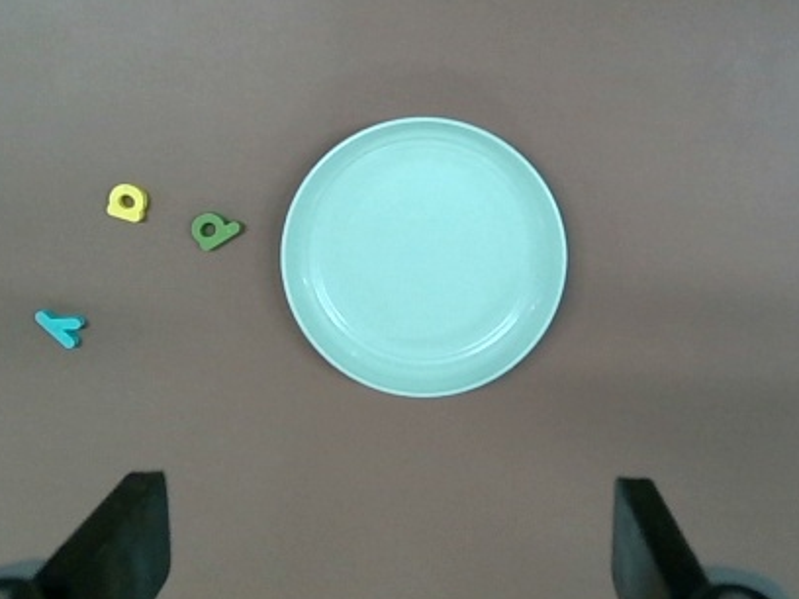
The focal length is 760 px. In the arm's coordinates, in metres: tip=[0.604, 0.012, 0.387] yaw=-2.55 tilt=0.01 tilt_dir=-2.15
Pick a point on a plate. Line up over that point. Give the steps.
Plate: at (423, 239)
Going straight down, the gripper lands at: (422, 241)
Offset right in the picture ≈ 0.001 m
Offset up in the picture ≈ 0.001 m
Picture right, in the arm's axes = (cos(yaw), sin(yaw)) = (cos(-2.55), sin(-2.55)) = (-0.830, -0.558)
Picture up, in the arm's axes = (-sin(yaw), cos(yaw)) = (0.558, -0.830)
Move = offset right · picture right + offset up · picture up = 0.001 · (-0.830, -0.558) + 0.001 · (0.558, -0.830) = (0.000, -0.001) m
New position = tip + move = (0.604, 0.012) + (0.000, -0.001) = (0.604, 0.011) m
Length of the move = √(0.000² + (-0.001)²) = 0.001 m
Lined up before the move (within 0.02 m)? 0.001 < 0.02, so yes
